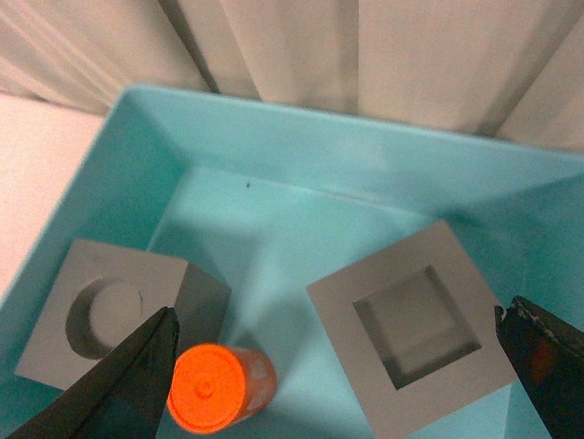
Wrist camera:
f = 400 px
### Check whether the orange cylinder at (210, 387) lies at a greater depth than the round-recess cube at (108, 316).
no

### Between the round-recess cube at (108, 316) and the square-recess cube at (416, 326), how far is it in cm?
19.3

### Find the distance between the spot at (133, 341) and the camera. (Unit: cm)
8.3

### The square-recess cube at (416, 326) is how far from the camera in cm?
21.9

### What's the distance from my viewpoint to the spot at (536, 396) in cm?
8.9

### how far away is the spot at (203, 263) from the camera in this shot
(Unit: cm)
34.0

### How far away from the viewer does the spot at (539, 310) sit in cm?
9.0

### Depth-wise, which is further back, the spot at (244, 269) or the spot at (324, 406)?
spot at (244, 269)

